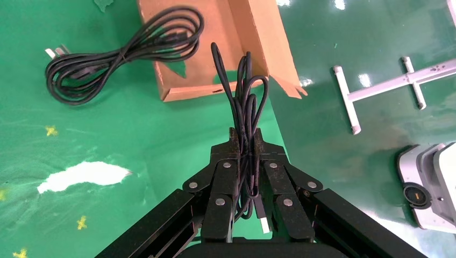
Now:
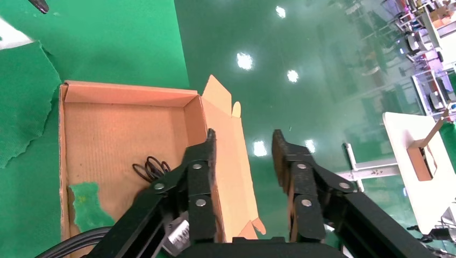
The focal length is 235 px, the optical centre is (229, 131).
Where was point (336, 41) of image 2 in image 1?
out of view
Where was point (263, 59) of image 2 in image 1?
out of view
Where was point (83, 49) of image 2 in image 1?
out of view
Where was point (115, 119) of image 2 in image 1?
out of view
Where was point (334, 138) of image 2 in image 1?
[391, 60]
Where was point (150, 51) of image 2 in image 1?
out of view
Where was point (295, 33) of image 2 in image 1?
out of view
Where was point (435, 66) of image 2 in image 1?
out of view
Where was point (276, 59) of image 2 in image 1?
out of view
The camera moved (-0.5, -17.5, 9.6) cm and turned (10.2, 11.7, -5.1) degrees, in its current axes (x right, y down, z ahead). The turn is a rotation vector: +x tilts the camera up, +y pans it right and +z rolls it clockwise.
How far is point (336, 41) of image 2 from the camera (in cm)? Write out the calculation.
Same point in image 1: out of view, so can't triangulate
Depth ≈ 263.2 cm
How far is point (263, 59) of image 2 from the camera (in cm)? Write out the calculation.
Same point in image 1: out of view, so can't triangulate
Depth ≈ 171.8 cm
